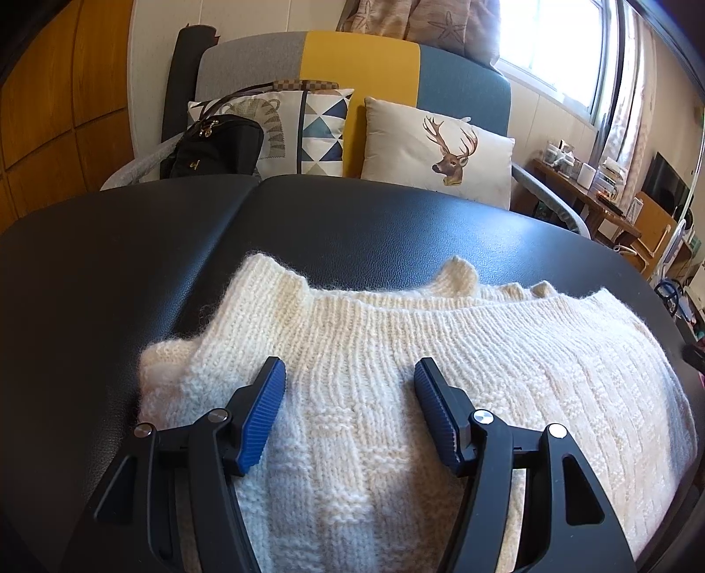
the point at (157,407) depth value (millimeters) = 101
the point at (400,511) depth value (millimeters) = 78
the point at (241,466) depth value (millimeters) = 66
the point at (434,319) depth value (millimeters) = 161
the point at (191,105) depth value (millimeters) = 604
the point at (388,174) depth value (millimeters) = 703
